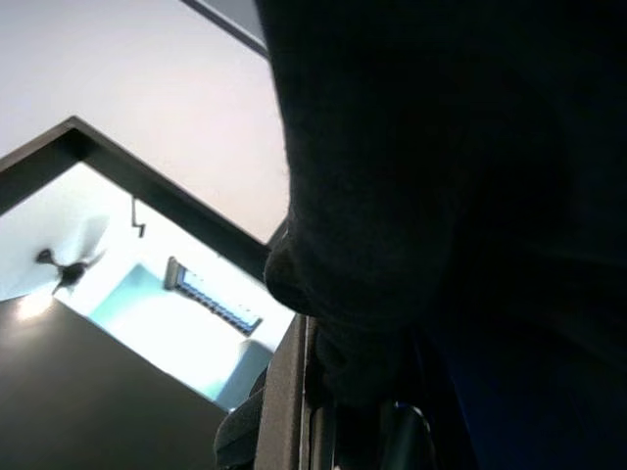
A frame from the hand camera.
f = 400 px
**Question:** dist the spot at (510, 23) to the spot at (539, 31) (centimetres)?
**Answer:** 0.4

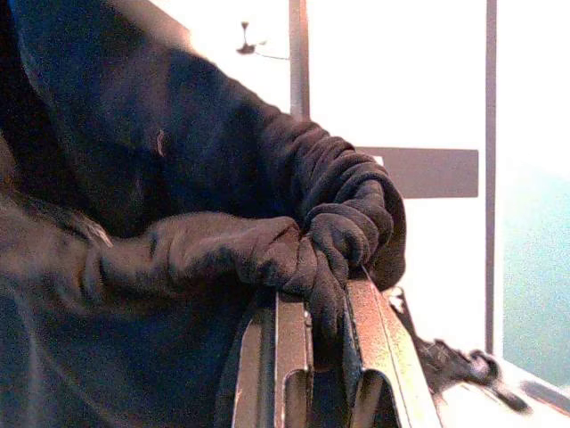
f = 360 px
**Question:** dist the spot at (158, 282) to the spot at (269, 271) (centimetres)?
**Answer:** 2.9

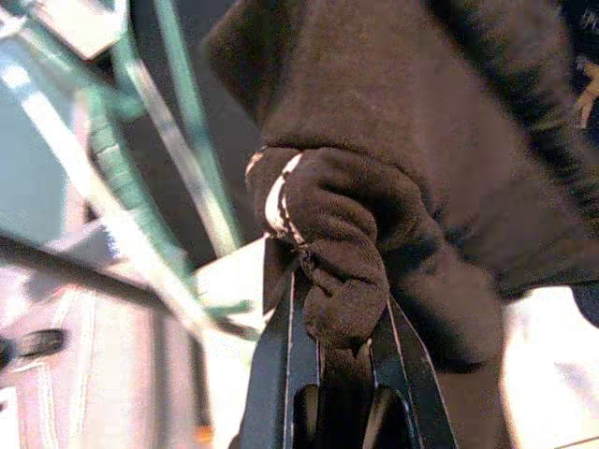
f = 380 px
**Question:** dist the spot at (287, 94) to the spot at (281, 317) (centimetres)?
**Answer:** 5.3

